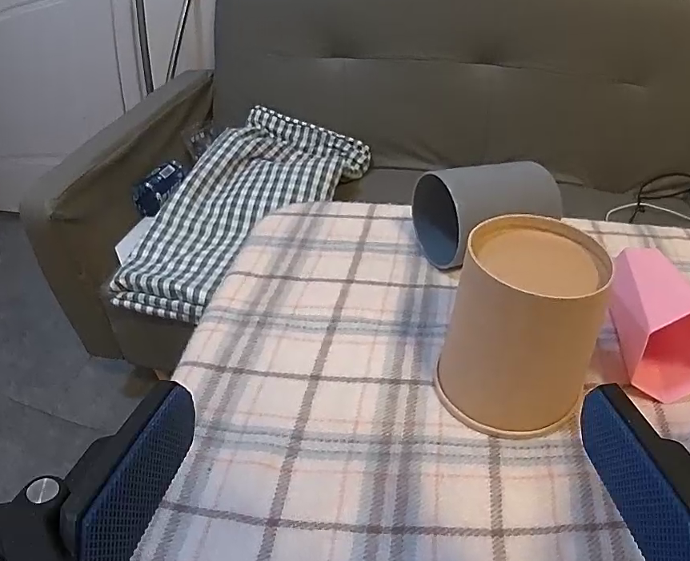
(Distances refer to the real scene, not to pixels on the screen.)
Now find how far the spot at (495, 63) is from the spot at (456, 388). 81.2 cm
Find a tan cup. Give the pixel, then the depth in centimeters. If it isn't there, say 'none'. (525, 326), 20.2 cm
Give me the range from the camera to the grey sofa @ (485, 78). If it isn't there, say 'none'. 87.7 cm
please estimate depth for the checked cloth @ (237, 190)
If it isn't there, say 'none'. 79.1 cm
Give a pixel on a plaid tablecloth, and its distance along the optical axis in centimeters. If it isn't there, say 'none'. (373, 542), 19.3 cm
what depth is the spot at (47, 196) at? 64.4 cm
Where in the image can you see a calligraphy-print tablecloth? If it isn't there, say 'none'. none
